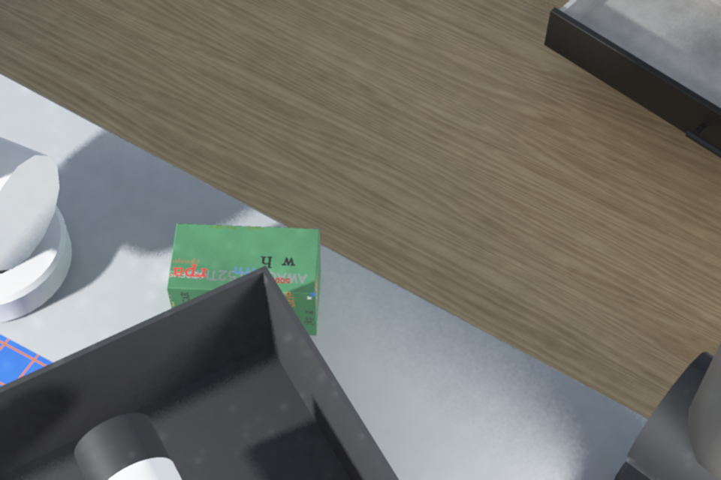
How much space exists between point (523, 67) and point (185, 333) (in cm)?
128.0

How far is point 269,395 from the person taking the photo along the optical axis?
3.408 ft

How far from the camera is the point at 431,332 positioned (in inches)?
42.42

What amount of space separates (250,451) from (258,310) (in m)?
0.114

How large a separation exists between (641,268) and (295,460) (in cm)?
102.7

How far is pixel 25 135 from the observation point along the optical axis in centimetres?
119.6

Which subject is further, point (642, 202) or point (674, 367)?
point (642, 202)

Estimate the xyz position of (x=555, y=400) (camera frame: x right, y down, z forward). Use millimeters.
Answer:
(163, 134, 1042)

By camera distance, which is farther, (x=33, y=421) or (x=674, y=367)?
(x=674, y=367)

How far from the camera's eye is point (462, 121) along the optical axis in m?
2.063

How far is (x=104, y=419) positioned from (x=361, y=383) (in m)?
0.213

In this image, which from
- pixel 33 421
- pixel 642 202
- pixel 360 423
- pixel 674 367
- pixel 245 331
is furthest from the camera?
pixel 642 202

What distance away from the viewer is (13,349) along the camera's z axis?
1064 millimetres

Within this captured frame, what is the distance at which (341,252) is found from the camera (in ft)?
6.280

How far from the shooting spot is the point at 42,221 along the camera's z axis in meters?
1.047

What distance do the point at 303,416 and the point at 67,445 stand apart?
0.628ft

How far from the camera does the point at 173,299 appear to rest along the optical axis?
3.392 ft

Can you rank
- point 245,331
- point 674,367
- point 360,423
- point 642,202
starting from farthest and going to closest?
point 642,202 > point 674,367 > point 245,331 > point 360,423

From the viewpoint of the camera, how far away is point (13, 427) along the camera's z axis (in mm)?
952

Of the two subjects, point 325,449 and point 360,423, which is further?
point 325,449

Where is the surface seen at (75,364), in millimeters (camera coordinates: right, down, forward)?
(-213, 93, 931)

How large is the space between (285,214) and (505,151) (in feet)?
1.237

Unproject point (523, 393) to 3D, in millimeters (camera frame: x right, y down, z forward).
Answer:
(137, 129, 1045)
